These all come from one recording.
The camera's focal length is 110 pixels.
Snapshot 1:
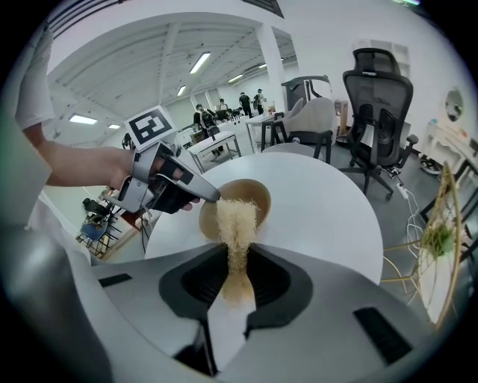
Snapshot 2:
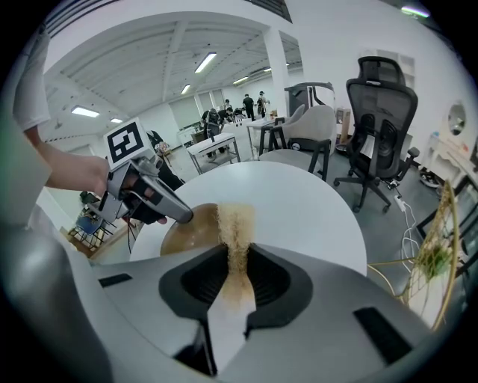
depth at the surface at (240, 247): 0.096 m.
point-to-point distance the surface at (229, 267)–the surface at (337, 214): 0.199 m.
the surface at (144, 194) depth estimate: 0.140 m.
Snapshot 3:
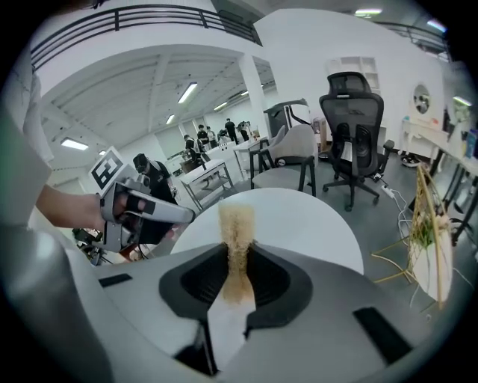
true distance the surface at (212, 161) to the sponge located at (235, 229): 1.910 m.
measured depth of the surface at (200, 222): 0.388 m.
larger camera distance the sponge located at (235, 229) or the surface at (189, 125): The surface at (189, 125).
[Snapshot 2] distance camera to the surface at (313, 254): 0.134 m.
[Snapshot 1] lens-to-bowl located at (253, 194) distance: 0.179 m.
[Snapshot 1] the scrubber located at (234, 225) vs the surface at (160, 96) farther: The surface at (160, 96).
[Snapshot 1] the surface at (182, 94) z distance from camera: 3.973 m.
